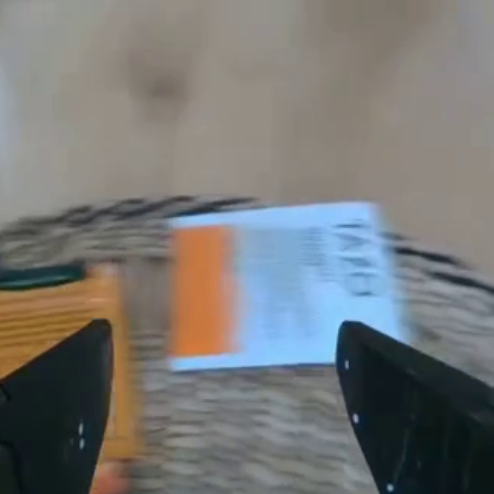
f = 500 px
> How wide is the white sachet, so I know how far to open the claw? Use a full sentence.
The width across the white sachet works out to 8.3 centimetres.
